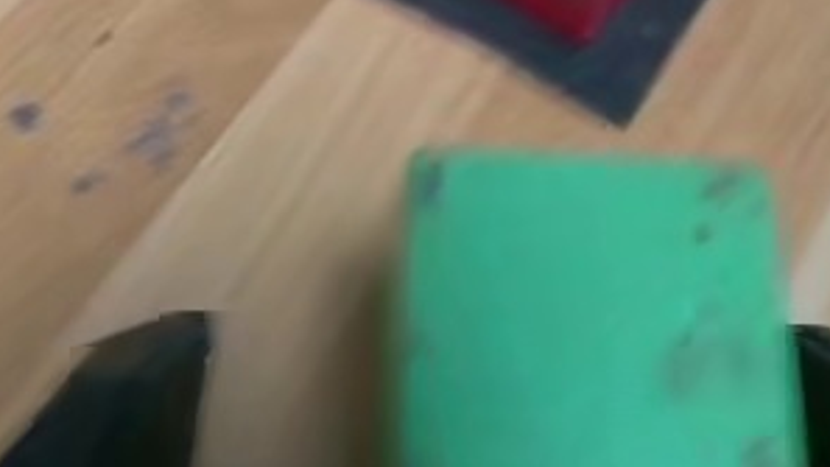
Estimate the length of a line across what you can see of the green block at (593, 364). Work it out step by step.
Real span ≈ 3.9 cm
Endpoints: (395, 362), (794, 368)
Span in pixels = √((794 - 395)² + (368 - 362)²) = 399 px
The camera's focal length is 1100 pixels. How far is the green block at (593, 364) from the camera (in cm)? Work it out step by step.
Depth = focal length · real span / span in pixels = 1100 · 3.9 / 399 = 10.8 cm
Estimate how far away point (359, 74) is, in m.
0.16
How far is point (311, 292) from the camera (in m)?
0.15
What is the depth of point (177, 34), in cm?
16.0
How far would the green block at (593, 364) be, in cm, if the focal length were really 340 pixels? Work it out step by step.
Depth = focal length · real span / span in pixels = 340 · 3.9 / 399 = 3.3 cm
